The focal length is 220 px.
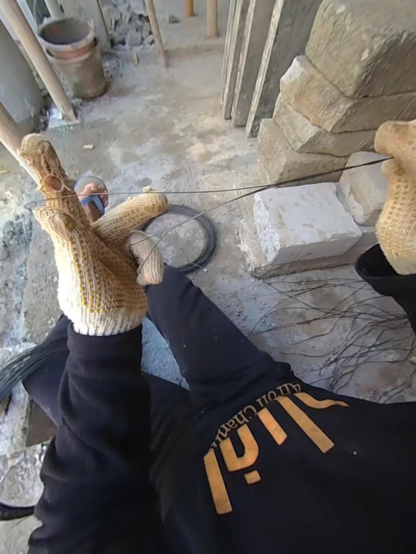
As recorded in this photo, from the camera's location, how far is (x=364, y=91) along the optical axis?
0.462 metres

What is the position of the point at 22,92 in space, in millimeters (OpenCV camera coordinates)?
(-875, -871, 1038)

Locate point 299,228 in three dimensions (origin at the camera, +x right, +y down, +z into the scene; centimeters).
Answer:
(24.2, -12.9, 58.2)

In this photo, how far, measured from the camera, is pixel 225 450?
24.8 centimetres

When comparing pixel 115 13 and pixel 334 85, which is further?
pixel 115 13

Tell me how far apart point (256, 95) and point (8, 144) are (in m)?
0.913

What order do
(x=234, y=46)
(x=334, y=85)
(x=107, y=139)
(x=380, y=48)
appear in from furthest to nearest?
(x=107, y=139)
(x=234, y=46)
(x=334, y=85)
(x=380, y=48)

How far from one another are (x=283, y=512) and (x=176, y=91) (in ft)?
5.495

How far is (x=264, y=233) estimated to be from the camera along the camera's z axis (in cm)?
64.7

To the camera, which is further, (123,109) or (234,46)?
(123,109)

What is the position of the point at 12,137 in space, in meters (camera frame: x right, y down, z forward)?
(-0.565, -0.404, 0.637)

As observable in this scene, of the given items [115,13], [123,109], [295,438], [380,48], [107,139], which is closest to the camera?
[295,438]

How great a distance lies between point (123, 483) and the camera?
7.94 inches

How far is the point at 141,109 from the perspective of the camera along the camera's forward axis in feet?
3.866

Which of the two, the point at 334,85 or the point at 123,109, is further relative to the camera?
the point at 123,109

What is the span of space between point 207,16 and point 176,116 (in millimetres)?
869

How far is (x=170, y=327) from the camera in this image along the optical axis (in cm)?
47.3

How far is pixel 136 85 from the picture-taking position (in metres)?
1.301

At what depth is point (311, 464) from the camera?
0.657ft

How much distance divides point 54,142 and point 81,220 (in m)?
1.266

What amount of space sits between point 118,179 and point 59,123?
52.3 centimetres

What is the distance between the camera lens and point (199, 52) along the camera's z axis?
4.678 feet

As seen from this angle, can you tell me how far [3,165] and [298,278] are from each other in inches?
57.74
